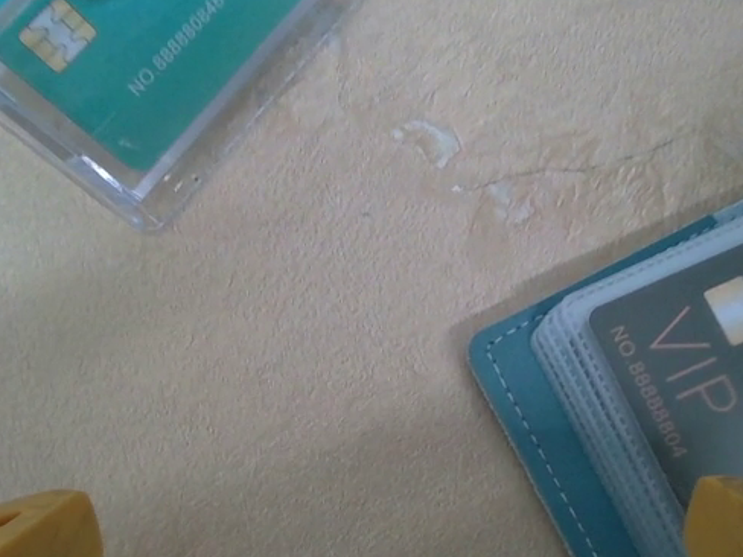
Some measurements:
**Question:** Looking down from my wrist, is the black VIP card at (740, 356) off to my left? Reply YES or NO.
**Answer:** NO

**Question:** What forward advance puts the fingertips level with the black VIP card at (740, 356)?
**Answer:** 2.2 centimetres in the pointing direction.

